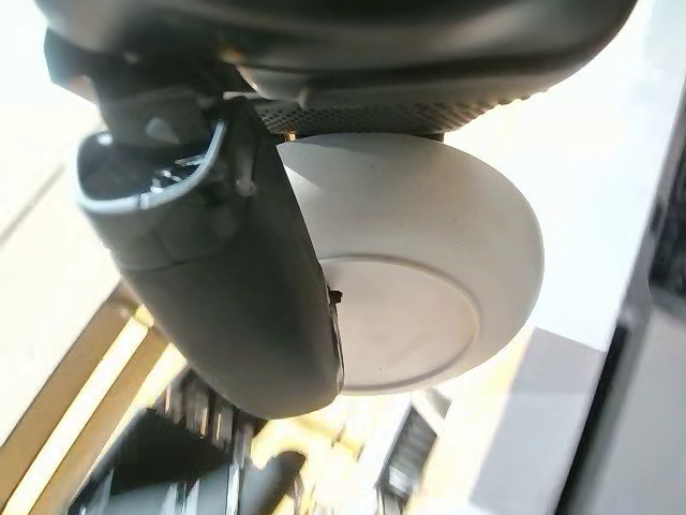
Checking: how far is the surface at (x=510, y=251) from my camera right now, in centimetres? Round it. Around 11 cm.
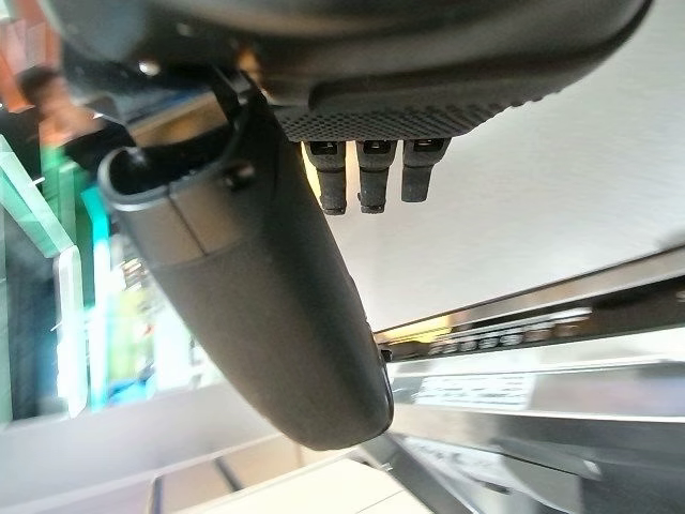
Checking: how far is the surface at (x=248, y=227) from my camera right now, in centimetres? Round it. Around 6 cm.
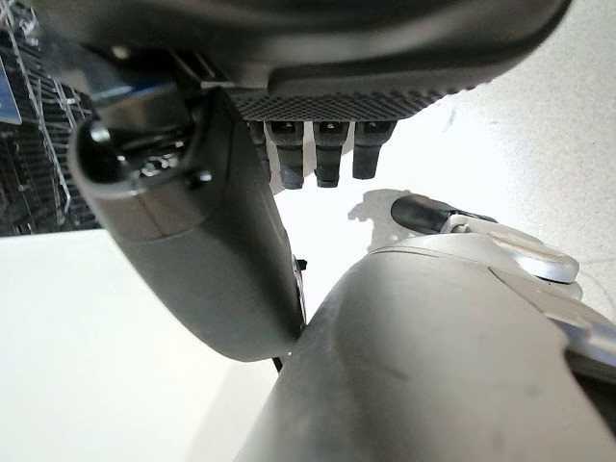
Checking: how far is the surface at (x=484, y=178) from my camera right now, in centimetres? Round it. Around 63 cm.
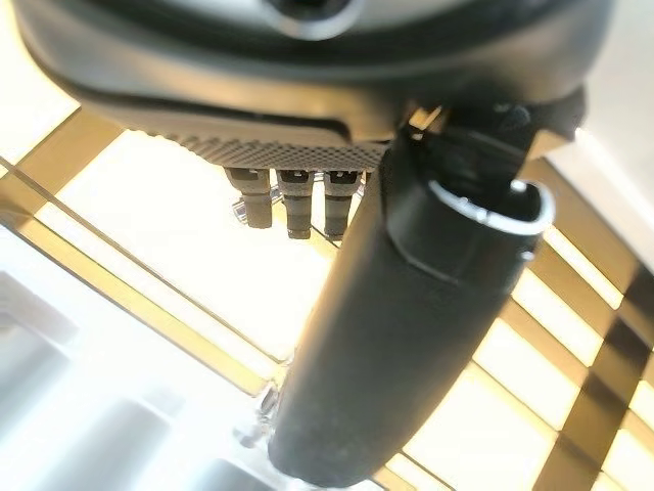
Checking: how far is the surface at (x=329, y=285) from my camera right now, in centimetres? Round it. Around 7 cm.
